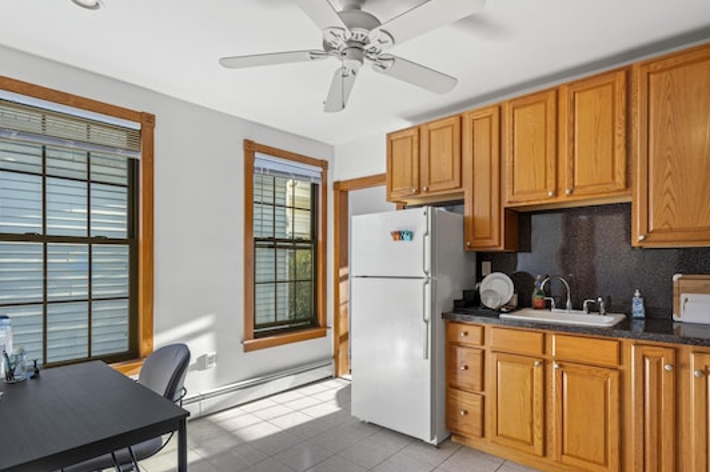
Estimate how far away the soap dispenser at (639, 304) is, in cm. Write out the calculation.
Edges: (638, 289), (637, 319)
Actual span: about 19.3 cm
Apparent span = sqrt((638 - 637)^2 + (319 - 289)^2) = 30 px
Focal length: about 400 px
Depth = focal length * actual span / apparent span = 400 * 19.3 / 30 = 257.3 cm
